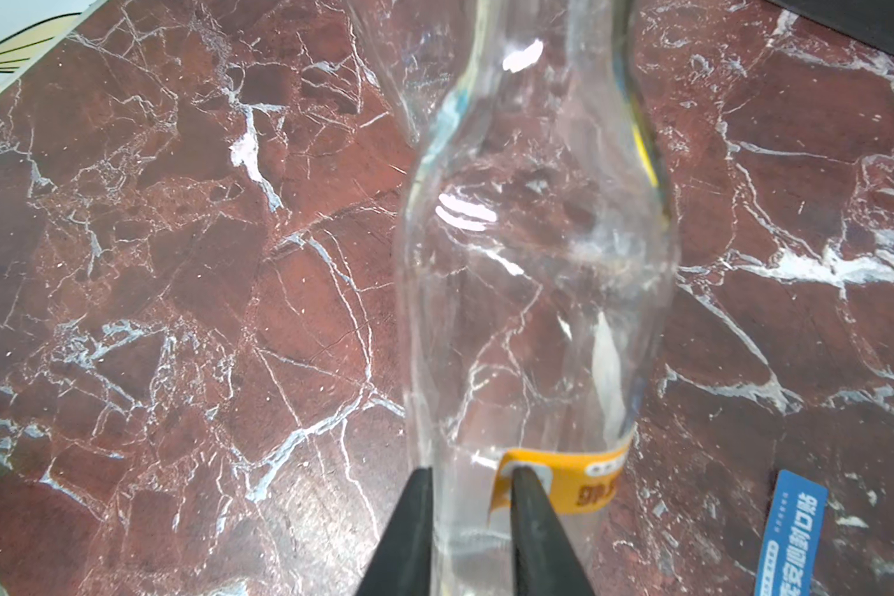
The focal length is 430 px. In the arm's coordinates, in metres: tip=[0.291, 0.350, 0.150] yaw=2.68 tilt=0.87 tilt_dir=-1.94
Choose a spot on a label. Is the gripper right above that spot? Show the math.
Label: pixel (799, 501)
Going straight down, the gripper lands at: (497, 462)
Error right in the picture ≈ 0.138 m
Error up in the picture ≈ -0.012 m
Picture right, in the arm's axes = (cos(yaw), sin(yaw)) = (cos(2.68), sin(2.68)) = (-0.895, 0.445)
Picture up, in the arm's axes = (-sin(yaw), cos(yaw)) = (-0.445, -0.895)
Move = error right × picture right + error up × picture up = 0.138 × (-0.895, 0.445) + (-0.012) × (-0.445, -0.895) = (-0.118, 0.072) m
New position = tip + move = (0.291, 0.350) + (-0.118, 0.072) = (0.173, 0.422) m
Length of the move = √((-0.118)² + 0.072²) = 0.138 m
Lined up (within 0.02 m)? 0.138 ≥ 0.02, so no
